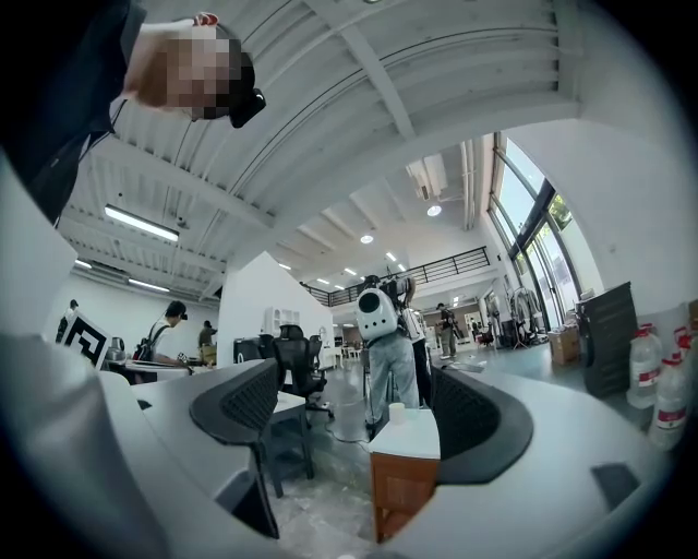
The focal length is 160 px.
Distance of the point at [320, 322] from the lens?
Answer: Approx. 5.49m
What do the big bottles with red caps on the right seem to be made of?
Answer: Clear plastic
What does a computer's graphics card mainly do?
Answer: It processes and renders the images shown on the screen.
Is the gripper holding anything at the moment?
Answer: No, there is nothing held between its jaws.
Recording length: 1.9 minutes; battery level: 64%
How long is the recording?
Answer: The recording is 1.9 minutes long.
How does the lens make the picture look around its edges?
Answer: Curved like a fisheye, with dark corners
